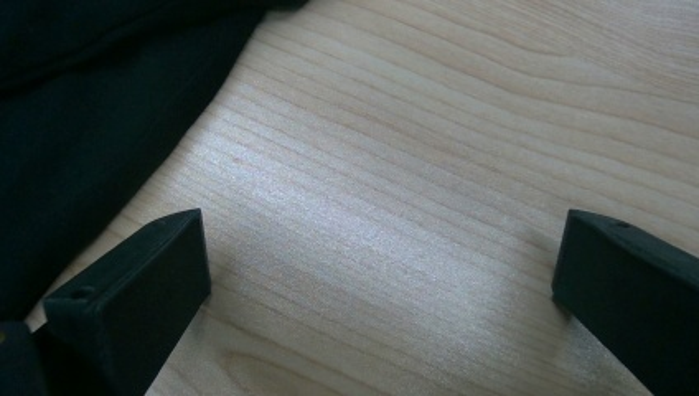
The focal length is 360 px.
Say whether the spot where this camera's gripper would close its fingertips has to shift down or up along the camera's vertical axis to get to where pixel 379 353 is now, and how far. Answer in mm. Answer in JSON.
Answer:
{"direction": "down", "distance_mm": 33}

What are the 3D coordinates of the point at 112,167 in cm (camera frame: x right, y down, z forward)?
(-6.7, -0.8, 10.1)

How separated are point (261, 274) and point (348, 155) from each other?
43mm

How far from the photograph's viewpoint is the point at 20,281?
9.0 centimetres

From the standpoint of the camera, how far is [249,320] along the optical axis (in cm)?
9.4

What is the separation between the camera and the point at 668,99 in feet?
0.373

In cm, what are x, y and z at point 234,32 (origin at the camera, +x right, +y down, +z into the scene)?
(-3.7, -5.4, 11.7)

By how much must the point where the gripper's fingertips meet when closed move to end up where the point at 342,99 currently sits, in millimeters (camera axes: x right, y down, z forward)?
(-11, -38, 2)

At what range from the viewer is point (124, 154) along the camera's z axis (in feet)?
0.336

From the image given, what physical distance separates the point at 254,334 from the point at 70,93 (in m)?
0.091

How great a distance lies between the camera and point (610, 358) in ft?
0.294

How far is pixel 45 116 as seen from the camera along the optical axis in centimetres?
10.5

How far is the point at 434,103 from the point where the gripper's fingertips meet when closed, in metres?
0.041

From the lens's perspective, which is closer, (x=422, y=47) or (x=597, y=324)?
(x=597, y=324)

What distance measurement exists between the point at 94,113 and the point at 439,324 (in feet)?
0.377

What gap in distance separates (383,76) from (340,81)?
14mm

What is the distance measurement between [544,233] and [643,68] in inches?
2.75

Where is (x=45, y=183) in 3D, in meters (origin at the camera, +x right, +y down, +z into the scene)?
(-0.083, -0.004, 0.097)

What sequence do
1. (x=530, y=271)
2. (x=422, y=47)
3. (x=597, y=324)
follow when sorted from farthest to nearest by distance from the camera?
1. (x=422, y=47)
2. (x=530, y=271)
3. (x=597, y=324)

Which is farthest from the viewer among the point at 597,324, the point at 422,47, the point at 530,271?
the point at 422,47

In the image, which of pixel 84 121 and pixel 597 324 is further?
pixel 84 121

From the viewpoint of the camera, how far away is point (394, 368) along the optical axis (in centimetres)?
9.0

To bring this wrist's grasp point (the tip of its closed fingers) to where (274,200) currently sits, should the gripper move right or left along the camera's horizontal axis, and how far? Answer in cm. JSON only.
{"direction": "left", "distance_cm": 3.0}

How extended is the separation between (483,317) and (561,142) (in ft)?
0.193

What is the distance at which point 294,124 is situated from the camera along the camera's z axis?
11.2cm

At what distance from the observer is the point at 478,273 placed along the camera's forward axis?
9.7 cm

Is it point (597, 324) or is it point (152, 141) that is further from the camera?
point (152, 141)
